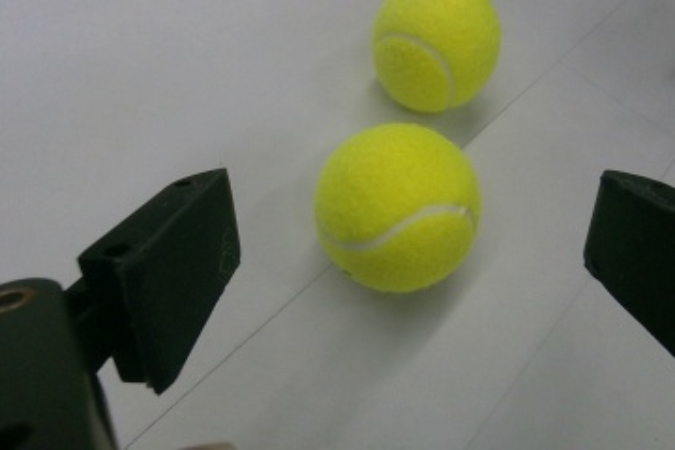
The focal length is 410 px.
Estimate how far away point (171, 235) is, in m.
0.071
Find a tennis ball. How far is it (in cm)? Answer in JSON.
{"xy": [398, 192], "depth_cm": 13.4}
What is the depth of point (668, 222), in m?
0.074
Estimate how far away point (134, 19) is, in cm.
24.6
